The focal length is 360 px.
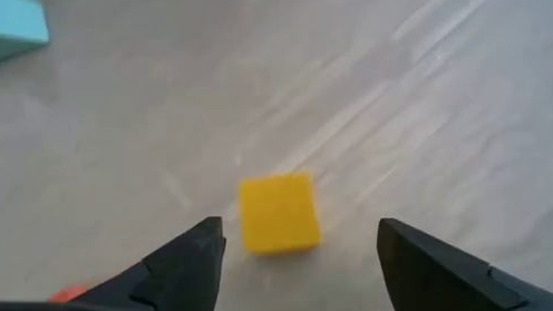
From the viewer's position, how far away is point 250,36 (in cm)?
19.7

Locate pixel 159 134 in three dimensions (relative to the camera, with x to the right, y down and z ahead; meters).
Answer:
(-0.060, -0.011, 0.184)

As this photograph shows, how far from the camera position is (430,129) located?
0.177 meters

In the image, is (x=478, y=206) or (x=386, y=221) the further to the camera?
(x=478, y=206)

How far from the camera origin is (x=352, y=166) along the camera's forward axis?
0.174m

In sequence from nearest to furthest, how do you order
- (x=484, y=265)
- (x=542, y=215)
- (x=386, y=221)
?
(x=484, y=265) < (x=386, y=221) < (x=542, y=215)

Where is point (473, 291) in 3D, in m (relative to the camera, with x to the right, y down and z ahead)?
(0.035, 0.024, 0.064)

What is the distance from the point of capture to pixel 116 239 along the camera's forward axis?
0.170 metres

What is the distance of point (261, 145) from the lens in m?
0.179

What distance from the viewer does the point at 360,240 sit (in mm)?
165

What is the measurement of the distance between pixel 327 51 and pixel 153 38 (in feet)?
0.312

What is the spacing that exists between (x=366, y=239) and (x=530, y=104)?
10.2 centimetres

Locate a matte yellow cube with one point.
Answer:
(279, 212)

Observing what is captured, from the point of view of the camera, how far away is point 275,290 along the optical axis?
16.0cm

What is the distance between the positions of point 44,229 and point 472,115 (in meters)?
0.218

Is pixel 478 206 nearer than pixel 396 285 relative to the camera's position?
No

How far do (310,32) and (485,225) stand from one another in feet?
0.414

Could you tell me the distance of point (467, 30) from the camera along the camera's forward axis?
0.191 metres
